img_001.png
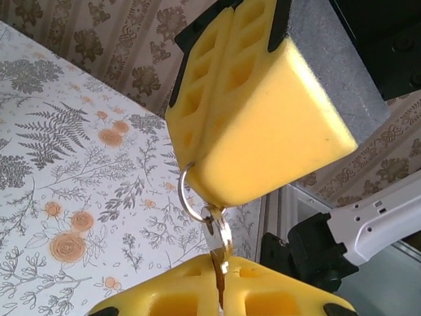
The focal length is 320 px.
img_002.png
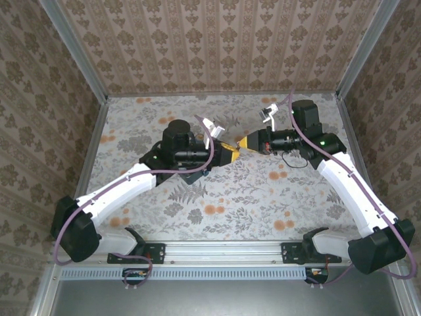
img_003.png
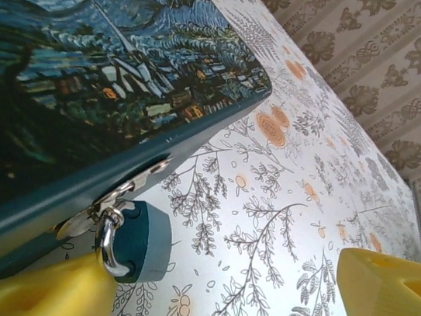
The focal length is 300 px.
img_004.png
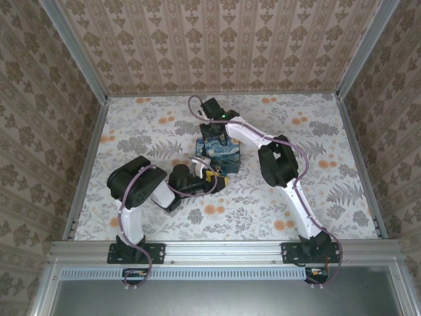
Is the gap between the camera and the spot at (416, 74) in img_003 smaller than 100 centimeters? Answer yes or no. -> yes
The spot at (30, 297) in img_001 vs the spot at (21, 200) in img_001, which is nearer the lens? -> The spot at (30, 297) in img_001 is nearer the lens.
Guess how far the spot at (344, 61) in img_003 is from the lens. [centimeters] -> The depth is 59.6 centimeters.
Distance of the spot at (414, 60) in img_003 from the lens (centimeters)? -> That's 53.6 centimeters.
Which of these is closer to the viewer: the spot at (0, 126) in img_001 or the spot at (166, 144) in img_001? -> The spot at (0, 126) in img_001 is closest.
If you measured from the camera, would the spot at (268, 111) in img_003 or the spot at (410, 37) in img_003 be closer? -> The spot at (268, 111) in img_003 sits closer.
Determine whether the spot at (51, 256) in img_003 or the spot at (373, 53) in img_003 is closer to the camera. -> The spot at (51, 256) in img_003 is closest.
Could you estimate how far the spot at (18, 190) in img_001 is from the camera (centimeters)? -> Roughly 38.8 centimeters from the viewpoint.
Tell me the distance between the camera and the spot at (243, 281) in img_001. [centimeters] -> That's 7.4 centimeters.
